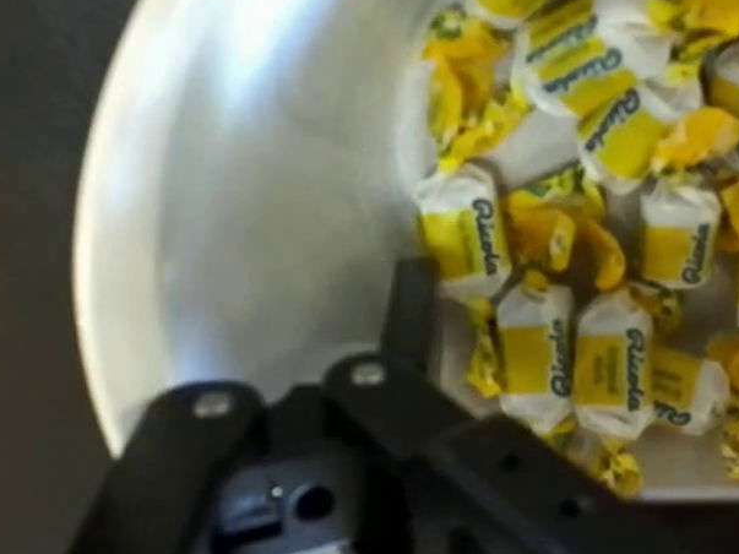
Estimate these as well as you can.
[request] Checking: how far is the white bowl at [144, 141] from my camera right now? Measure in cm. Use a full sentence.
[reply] The white bowl at [144, 141] lies at roughly 10.8 cm from the camera.
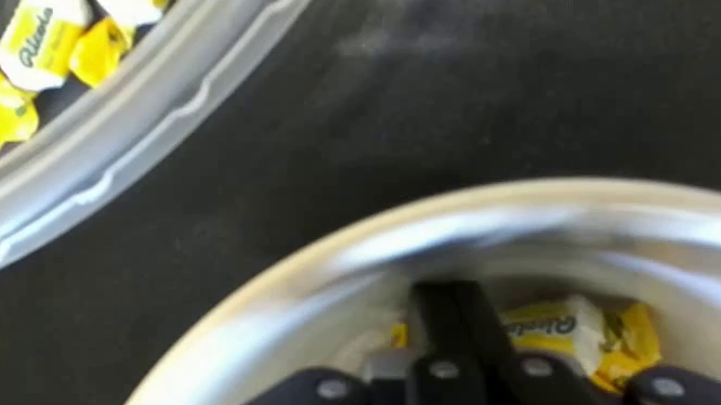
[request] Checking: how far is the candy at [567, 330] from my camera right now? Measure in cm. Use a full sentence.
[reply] The candy at [567, 330] lies at roughly 16.7 cm from the camera.
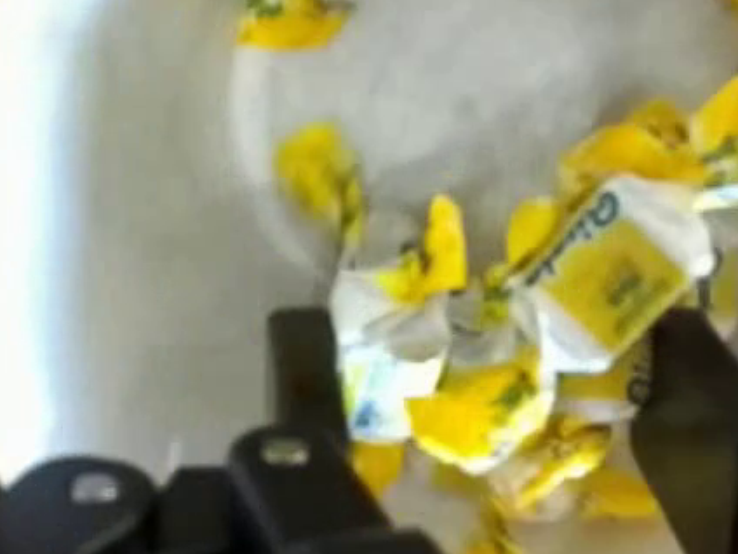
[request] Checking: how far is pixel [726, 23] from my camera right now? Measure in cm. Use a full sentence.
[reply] Pixel [726, 23] lies at roughly 20.2 cm from the camera.
